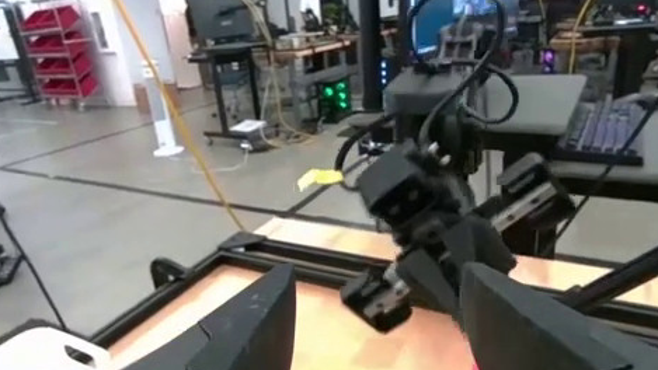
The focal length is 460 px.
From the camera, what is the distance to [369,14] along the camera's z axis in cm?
101.7

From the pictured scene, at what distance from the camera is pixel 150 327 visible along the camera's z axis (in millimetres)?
616

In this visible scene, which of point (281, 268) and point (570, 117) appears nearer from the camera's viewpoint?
point (281, 268)

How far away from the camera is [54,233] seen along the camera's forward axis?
3.03 metres

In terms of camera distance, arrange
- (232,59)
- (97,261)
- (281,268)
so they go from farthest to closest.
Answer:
(232,59) > (97,261) > (281,268)

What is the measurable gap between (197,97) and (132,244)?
3.49m

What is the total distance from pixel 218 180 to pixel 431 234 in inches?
139.80

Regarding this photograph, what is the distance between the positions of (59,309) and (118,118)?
4296 millimetres

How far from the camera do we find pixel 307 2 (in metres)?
5.22

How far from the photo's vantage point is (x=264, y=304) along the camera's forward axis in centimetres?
7.9

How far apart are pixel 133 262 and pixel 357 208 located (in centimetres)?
138.3

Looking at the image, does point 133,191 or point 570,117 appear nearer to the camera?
point 570,117

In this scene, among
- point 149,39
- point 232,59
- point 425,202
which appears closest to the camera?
point 425,202

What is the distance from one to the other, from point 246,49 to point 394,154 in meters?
4.38

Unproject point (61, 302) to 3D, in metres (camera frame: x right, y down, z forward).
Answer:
(-1.321, 0.579, 2.238)

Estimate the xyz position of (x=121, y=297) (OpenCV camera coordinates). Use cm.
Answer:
(-102.3, 55.8, 223.6)

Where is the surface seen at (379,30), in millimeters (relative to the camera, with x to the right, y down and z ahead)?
(114, -348, 1034)

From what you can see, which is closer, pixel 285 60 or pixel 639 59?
pixel 639 59

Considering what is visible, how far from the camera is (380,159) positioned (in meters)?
0.34

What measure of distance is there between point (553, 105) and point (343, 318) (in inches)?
27.68

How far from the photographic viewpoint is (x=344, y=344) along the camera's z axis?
547 mm

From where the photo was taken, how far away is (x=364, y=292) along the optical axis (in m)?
0.35

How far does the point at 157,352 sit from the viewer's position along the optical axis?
6.2 centimetres
